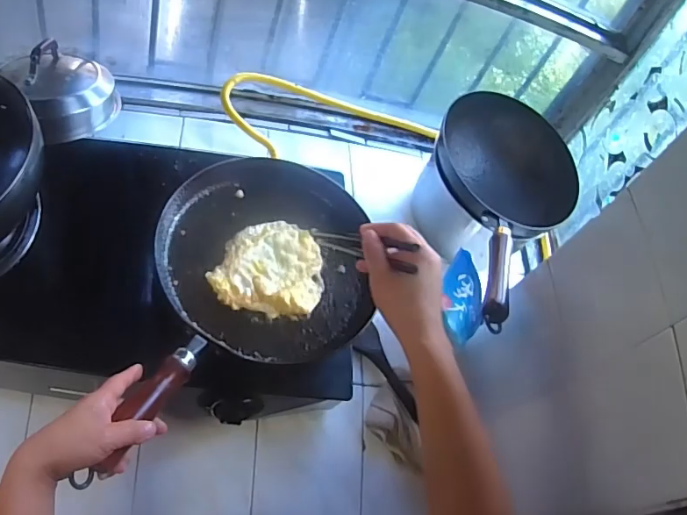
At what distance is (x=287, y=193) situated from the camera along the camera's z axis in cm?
74.4

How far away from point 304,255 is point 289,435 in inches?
9.54

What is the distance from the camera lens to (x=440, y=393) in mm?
454

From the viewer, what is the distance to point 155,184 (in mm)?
728

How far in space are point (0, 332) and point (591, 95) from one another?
1.08 m

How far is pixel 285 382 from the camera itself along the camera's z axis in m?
0.67

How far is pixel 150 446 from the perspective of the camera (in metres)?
0.63

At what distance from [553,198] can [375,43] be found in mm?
403

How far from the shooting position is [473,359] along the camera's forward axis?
73.9cm

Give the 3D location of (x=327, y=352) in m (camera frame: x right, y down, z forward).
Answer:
(-0.019, 0.118, 0.671)

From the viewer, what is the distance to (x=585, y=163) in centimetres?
95.9

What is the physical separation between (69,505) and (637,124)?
3.459ft

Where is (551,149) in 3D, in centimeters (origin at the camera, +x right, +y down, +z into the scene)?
(36.2, -18.0, 86.3)

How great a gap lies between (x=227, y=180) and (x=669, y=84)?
2.424 ft

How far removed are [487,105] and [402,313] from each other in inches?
22.74

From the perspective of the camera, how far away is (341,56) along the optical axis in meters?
0.93

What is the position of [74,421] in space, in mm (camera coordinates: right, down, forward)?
(-219, 139, 394)

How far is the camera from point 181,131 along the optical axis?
87.1cm
